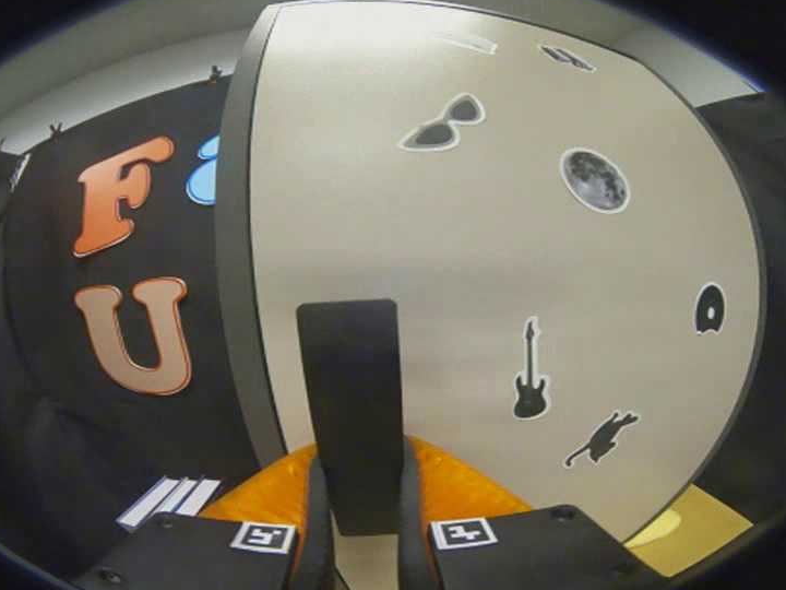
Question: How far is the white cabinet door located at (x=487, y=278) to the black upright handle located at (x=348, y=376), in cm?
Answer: The distance is about 7.8 cm.

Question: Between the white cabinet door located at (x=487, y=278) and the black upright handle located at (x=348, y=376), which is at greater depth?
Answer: I'd go with the white cabinet door.

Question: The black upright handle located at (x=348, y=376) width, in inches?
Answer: roughly 1.1 in

